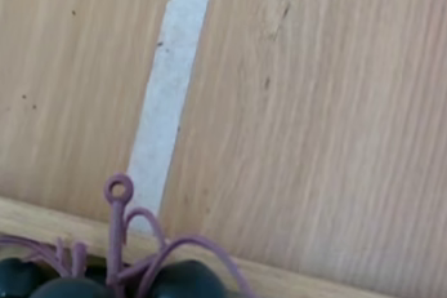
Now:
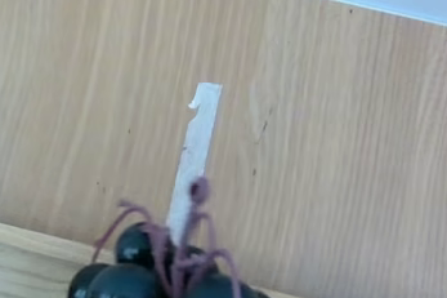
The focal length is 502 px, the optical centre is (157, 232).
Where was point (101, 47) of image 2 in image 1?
out of view
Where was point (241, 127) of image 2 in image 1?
[250, 10]
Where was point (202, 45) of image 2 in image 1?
out of view
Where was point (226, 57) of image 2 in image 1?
out of view
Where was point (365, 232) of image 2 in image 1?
[431, 180]
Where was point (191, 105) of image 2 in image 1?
out of view
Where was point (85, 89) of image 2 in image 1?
out of view
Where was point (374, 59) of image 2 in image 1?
out of view
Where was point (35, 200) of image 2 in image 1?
out of view
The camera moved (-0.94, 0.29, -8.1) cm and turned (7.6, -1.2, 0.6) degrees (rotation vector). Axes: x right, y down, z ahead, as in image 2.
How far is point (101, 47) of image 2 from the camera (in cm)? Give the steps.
Same point in image 1: out of view, so can't triangulate
Depth by eye ≈ 24.5 cm
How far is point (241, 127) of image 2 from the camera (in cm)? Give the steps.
Same point in image 1: (250, 10)
Lens distortion: small
Corrected for the turn = (250, 10) rotated by (-7.6, 1.2, -0.6) degrees = (254, 84)
Disparity in y = 84 - 127 = -43 px
Pixels from centre = 84 - 232 = -148 px
Depth = (focal length × move down - pixels from centre × move ahead) / disparity = (502 × 0.29 - (-148) × (-8.1)) / (-43) = (145.58 - 1198.8) / (-43) = -1053.22 / (-43) = 24.5 cm
